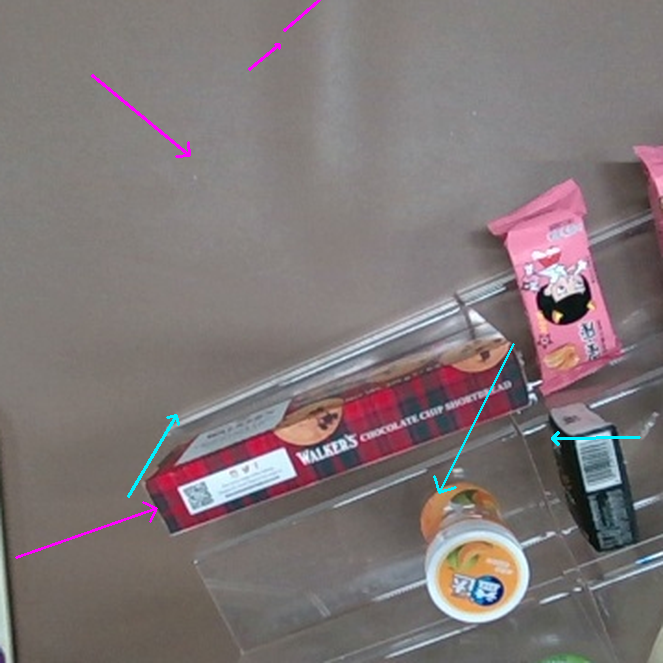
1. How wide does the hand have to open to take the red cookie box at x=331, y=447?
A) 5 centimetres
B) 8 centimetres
A)
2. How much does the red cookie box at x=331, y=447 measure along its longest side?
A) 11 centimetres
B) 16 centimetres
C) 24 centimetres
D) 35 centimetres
C)
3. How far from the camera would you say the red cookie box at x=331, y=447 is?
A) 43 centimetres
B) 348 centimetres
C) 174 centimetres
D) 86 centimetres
A)
